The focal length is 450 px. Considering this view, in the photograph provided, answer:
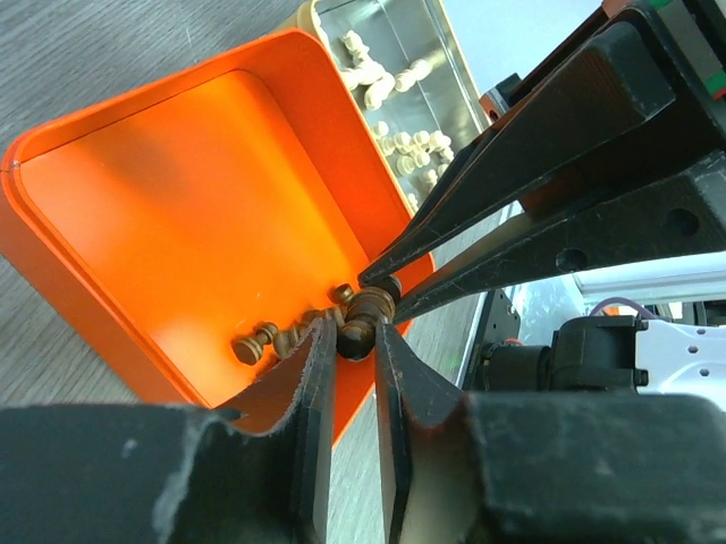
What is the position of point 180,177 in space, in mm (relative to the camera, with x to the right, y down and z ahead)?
(-99, -53, 240)

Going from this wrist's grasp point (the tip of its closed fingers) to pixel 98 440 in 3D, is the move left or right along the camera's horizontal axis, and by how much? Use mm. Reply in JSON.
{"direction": "left", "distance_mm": 16}

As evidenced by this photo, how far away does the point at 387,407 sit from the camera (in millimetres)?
94

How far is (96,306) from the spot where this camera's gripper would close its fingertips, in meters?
0.096

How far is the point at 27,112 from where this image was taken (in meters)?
0.194

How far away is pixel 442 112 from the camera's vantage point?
443mm

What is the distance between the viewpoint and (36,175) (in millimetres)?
191

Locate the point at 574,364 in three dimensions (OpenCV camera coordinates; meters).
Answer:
(0.175, 0.075, 0.368)

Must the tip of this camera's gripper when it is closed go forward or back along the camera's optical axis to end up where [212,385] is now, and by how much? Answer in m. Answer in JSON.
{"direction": "forward", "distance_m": 0.089}

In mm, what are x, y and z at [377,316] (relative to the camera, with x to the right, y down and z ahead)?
(4, 14, 151)

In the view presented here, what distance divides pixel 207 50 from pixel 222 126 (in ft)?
0.156

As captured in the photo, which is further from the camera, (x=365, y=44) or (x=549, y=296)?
(x=549, y=296)

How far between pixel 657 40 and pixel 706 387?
0.307 m

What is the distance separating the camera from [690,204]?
4.06 inches

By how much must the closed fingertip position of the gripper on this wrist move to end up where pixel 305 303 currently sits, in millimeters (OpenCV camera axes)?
(-35, 1, 145)

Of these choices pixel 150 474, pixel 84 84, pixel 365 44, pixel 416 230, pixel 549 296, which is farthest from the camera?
pixel 549 296

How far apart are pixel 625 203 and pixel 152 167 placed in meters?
0.215

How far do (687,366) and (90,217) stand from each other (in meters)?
0.395

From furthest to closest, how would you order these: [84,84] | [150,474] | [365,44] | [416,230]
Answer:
[365,44] → [84,84] → [416,230] → [150,474]

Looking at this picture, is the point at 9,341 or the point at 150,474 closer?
the point at 150,474

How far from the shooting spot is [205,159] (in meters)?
0.254

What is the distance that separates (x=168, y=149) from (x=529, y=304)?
469 mm

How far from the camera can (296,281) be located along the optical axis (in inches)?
11.46

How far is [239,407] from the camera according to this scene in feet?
0.248

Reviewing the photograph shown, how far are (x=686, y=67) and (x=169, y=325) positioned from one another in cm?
22.5

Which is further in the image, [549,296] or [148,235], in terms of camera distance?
[549,296]

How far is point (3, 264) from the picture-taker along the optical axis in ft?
0.592
